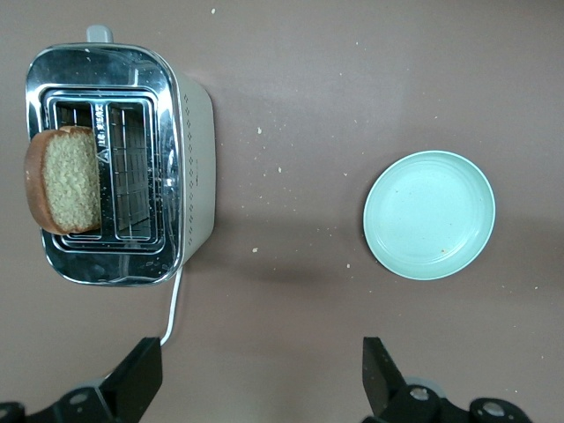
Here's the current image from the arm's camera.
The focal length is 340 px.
Where would you grab the plate near 429,209, its left or right side, to pull it in toward the middle of the image?
A. left B. right
-> A
Would sliding the slice near 62,163 a little rightward in the image bring it nearer to the toaster near 150,115?
A. yes B. no
-> A
If a lidar swept both from the same distance, which of the slice near 62,163 or the plate near 429,209 would it hit with fewer beams?
A. the slice B. the plate
-> A
In standard image coordinates, is the x value of the toaster near 150,115 greater than half the image width?
A. no B. yes
-> A
After setting the jaws for the plate near 429,209 and then reaching for the slice near 62,163, is the jaw gap too wide or too narrow?
A. too wide B. too narrow
-> A
The plate near 429,209 would fall on which page of a book spread, right or left, if the image is printed mirrored?
A. left B. right
-> A
